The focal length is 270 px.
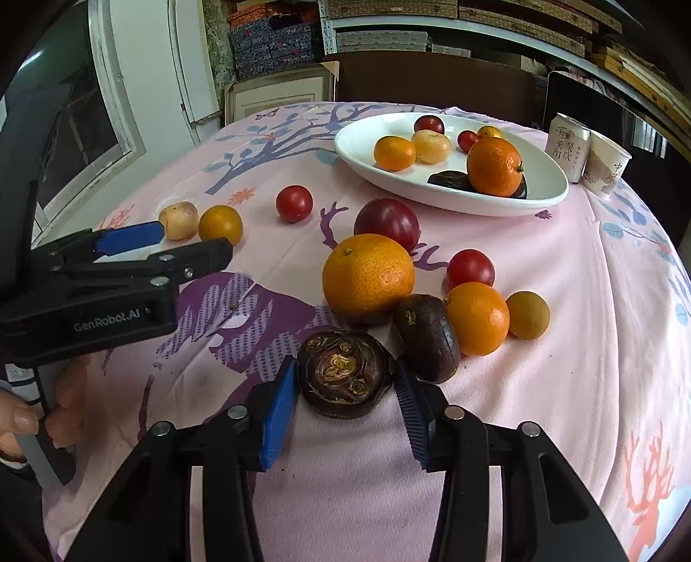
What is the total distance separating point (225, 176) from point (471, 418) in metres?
0.347

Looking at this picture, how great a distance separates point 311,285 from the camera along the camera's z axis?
16.4cm

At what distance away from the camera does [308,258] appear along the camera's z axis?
0.592 feet

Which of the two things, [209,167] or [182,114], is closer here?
[209,167]

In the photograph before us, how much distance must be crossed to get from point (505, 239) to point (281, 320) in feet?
0.566

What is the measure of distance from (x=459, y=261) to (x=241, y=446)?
13.2cm

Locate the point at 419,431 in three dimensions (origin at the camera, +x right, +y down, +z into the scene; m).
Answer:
(0.024, 0.047, 0.072)

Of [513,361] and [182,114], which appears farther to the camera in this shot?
[182,114]

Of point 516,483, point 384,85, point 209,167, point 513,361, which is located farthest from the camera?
point 384,85

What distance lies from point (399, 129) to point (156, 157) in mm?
1230

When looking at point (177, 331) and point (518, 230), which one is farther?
point (518, 230)

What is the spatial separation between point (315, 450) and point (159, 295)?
0.297 ft

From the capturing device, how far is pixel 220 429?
0.063 meters

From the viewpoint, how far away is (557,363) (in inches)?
4.41

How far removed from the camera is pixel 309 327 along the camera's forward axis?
0.144 m

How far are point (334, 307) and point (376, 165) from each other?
18.3 cm

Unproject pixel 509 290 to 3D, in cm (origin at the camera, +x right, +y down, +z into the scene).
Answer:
(10.5, 0.5, 14.8)

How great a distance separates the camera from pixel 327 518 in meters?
0.079

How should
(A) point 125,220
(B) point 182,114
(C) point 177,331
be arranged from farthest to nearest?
(B) point 182,114 > (A) point 125,220 > (C) point 177,331

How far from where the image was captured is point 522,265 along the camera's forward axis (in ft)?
0.526

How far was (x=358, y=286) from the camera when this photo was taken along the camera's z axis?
118mm

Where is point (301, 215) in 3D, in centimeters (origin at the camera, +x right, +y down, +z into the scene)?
(-3.4, -5.0, 19.7)

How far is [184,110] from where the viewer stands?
0.960 meters
